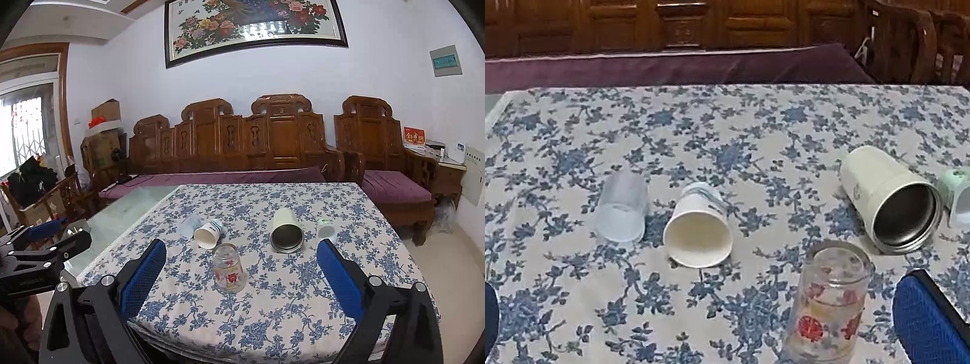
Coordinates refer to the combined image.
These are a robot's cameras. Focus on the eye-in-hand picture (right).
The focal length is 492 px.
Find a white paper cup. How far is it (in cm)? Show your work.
Location: (698, 234)
Edges: (670, 214), (733, 242)
Span in pixels = √((733 - 670)² + (242 - 214)²) = 69 px
True span ≈ 7.0 cm
Depth = focal length × true span / span in pixels = 492 × 7.0 / 69 = 49.9 cm
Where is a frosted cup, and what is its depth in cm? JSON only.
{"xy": [620, 209], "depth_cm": 53.1}
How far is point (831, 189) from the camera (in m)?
0.64
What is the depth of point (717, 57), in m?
1.44
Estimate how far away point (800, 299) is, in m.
0.37
